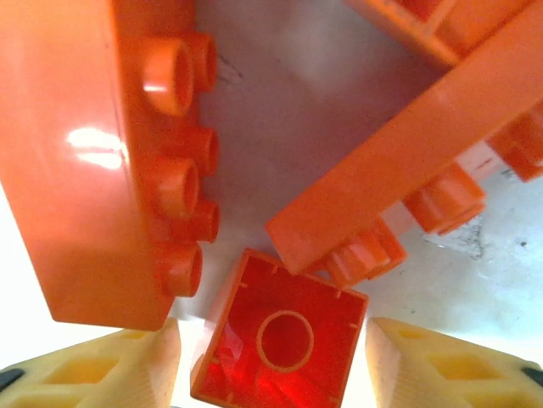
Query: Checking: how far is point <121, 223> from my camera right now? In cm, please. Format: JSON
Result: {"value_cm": 4.5}
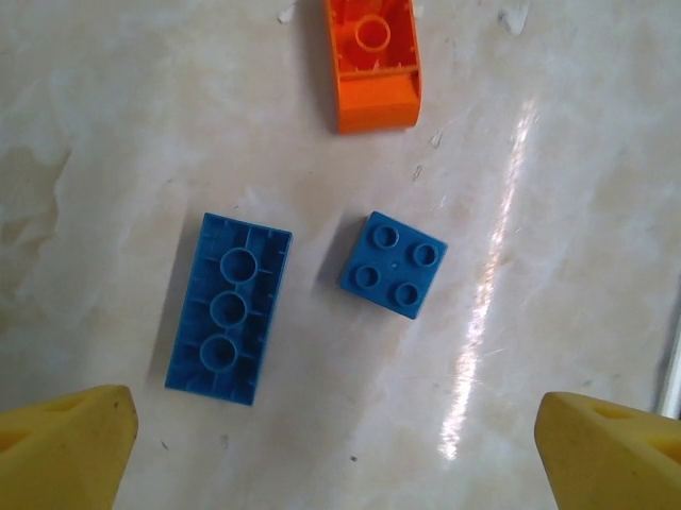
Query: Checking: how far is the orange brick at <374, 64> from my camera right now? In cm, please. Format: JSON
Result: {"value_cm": 15.8}
